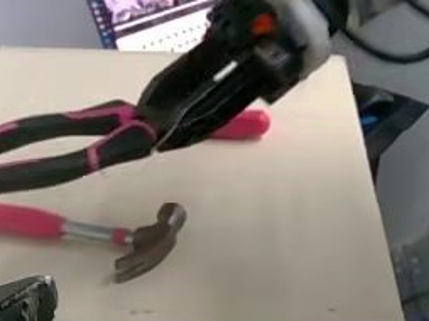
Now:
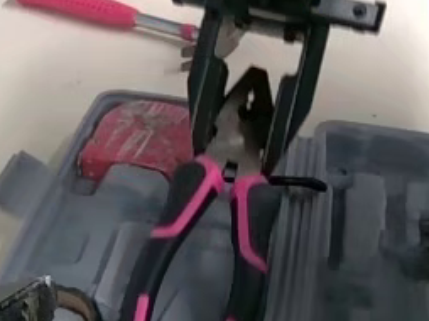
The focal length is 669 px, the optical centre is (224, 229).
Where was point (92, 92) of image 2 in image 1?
out of view
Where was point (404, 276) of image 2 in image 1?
out of view
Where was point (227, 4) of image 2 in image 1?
moved
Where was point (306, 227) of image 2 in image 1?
out of view
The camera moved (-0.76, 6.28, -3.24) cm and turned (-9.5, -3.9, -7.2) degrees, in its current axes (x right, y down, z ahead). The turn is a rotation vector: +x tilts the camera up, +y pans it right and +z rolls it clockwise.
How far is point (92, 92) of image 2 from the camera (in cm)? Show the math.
Same point in image 1: out of view, so can't triangulate
Depth by eye: about 39.8 cm
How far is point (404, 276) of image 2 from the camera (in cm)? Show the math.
Same point in image 1: out of view, so can't triangulate
Depth by eye: about 30.4 cm
